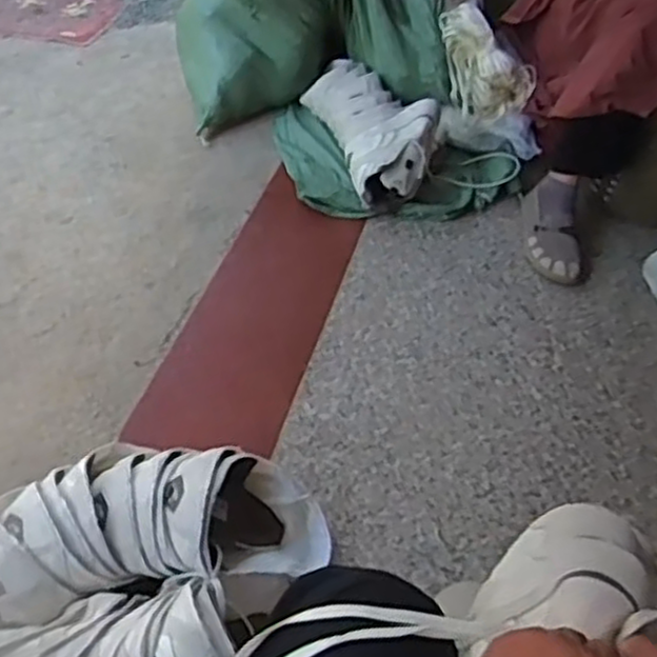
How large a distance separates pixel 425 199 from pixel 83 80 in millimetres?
935

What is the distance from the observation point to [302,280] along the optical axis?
136.6 cm

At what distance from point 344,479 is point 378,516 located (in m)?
0.066

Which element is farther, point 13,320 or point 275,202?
point 275,202

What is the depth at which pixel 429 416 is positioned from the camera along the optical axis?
1214 mm

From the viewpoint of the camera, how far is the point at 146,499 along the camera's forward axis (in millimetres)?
910

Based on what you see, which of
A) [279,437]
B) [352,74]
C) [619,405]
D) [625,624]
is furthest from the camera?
[352,74]

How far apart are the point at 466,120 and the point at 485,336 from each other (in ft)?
1.745

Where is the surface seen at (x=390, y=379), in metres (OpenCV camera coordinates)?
(0.094, 0.077, 1.242)

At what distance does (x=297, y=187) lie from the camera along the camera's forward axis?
4.871 feet

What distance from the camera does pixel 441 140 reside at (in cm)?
158.7

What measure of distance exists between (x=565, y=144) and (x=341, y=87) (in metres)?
0.476

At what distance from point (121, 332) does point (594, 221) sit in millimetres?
946

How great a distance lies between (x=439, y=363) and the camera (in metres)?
1.287

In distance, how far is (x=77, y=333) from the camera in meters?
1.237

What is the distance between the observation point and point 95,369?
1.187 m

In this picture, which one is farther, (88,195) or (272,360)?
(88,195)

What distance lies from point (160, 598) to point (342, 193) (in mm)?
843

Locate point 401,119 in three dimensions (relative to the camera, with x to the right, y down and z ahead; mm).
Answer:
(141, -408, 1466)

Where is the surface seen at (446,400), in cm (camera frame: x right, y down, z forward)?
(18.0, 10.8, 123.5)

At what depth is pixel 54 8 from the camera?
2.157m

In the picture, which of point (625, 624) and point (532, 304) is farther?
point (532, 304)

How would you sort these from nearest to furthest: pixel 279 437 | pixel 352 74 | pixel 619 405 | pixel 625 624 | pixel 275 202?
1. pixel 625 624
2. pixel 279 437
3. pixel 619 405
4. pixel 275 202
5. pixel 352 74
